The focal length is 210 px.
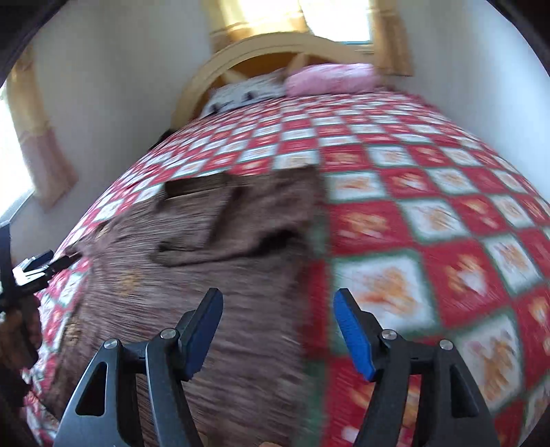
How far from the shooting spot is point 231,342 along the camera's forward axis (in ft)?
0.493

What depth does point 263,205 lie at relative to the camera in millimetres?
278

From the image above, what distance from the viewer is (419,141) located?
1.225ft

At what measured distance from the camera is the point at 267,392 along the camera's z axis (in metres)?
0.115

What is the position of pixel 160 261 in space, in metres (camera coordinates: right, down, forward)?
(-0.160, 0.033, 0.255)

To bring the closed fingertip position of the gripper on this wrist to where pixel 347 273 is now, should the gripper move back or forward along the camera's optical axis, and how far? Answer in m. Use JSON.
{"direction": "forward", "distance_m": 0.052}

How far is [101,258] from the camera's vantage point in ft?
0.993

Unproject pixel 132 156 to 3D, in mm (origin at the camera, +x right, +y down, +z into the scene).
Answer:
(-1465, -805, 1655)

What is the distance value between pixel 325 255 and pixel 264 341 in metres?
0.102

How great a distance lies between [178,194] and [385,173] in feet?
1.218

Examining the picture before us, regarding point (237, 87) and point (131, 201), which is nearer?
point (131, 201)

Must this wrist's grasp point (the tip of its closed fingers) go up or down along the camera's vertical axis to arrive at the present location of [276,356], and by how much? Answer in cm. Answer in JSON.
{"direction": "down", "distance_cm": 4.8}

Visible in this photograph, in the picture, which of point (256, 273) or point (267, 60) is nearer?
point (256, 273)

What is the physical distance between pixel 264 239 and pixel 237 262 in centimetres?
3.9

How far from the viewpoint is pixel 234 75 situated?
50.20 inches

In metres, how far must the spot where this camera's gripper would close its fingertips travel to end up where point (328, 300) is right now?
0.056

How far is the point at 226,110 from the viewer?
121.6 centimetres

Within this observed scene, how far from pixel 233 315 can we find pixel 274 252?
0.074 meters

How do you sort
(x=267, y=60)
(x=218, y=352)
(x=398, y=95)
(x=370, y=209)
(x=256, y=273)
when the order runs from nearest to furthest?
(x=218, y=352)
(x=256, y=273)
(x=370, y=209)
(x=398, y=95)
(x=267, y=60)

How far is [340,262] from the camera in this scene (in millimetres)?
194

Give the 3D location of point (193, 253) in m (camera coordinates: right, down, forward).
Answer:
(-0.105, 0.020, 0.247)

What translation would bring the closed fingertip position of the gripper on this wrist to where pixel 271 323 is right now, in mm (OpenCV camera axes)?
(-6, 31, 25)

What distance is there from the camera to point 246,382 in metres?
0.123

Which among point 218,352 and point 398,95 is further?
point 398,95

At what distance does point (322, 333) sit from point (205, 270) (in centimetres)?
14.1

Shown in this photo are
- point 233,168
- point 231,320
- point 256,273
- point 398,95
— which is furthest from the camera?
point 398,95
